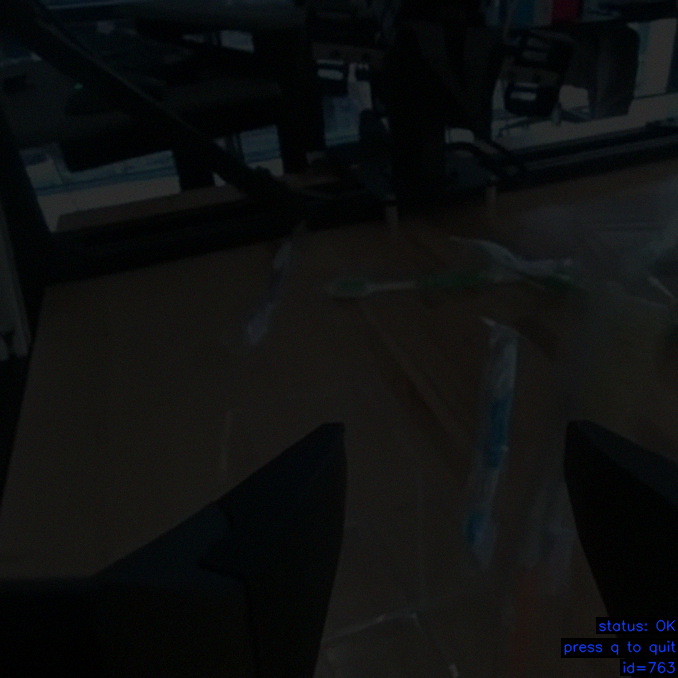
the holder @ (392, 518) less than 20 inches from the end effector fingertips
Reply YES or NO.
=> YES
